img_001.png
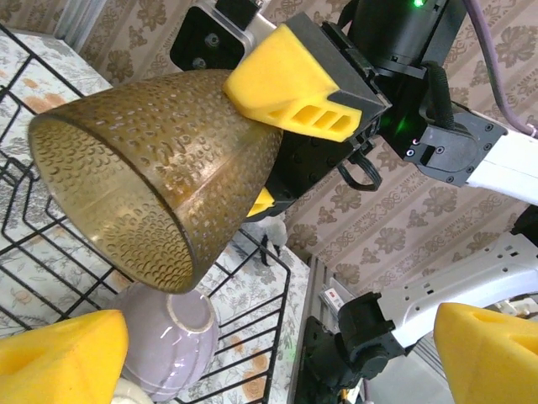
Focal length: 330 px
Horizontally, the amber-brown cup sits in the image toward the left.
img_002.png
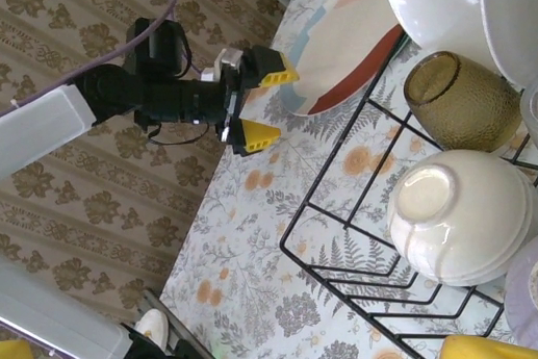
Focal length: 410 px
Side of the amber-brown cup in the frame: right.
